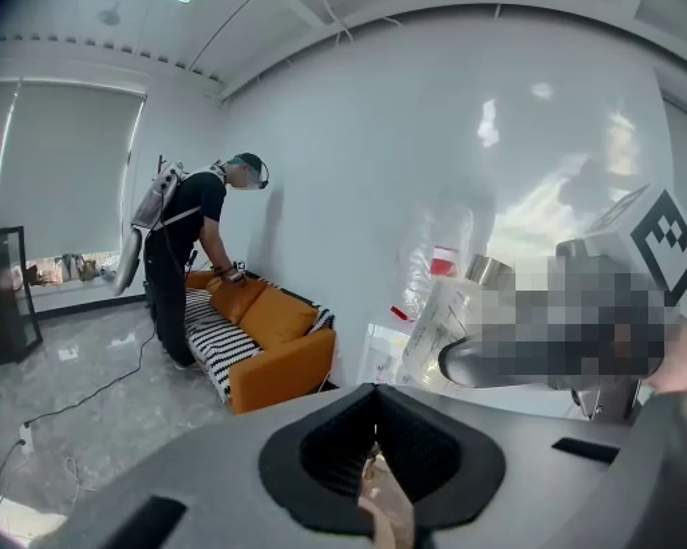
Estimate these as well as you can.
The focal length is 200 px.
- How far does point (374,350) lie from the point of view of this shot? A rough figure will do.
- Approx. 77 centimeters.
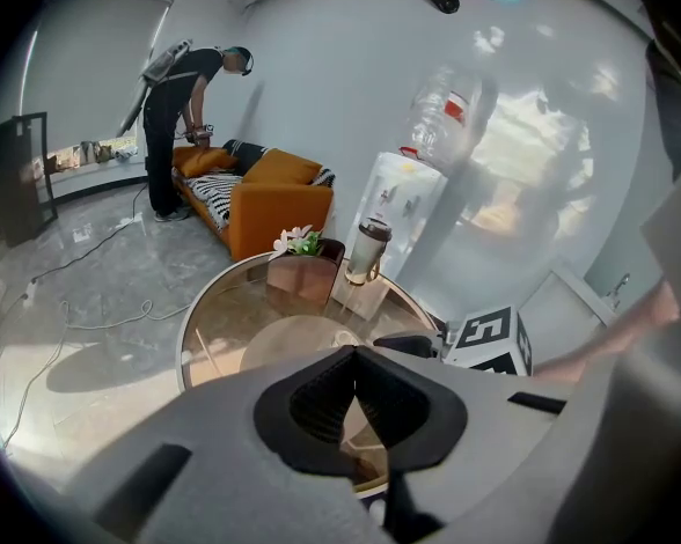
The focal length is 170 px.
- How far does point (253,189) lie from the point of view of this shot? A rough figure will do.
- Approx. 68 centimeters.
